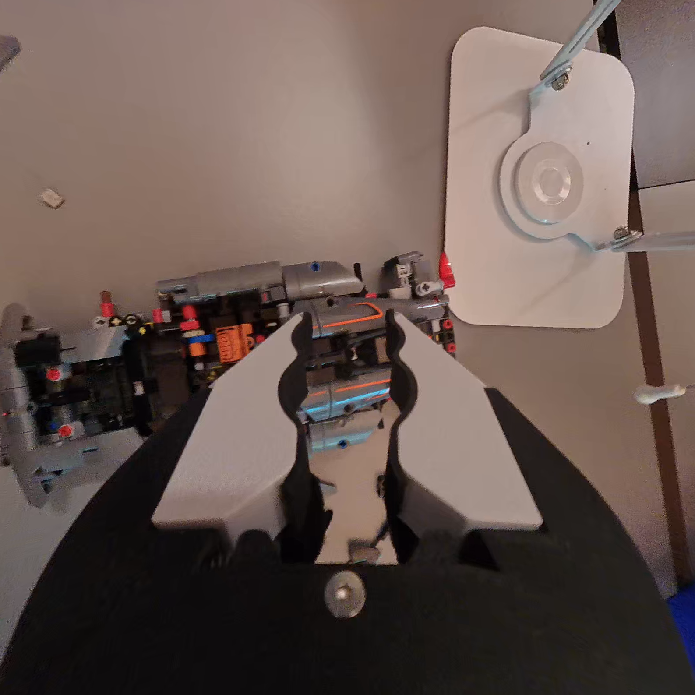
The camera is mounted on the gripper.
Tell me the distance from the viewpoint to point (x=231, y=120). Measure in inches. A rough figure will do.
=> 10 in
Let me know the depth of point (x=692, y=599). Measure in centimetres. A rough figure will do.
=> 32 cm
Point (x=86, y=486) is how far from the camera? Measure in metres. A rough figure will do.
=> 0.23 m
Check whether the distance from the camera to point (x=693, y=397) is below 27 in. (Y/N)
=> Y
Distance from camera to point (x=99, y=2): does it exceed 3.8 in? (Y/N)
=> Y
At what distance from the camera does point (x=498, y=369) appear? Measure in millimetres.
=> 289 mm
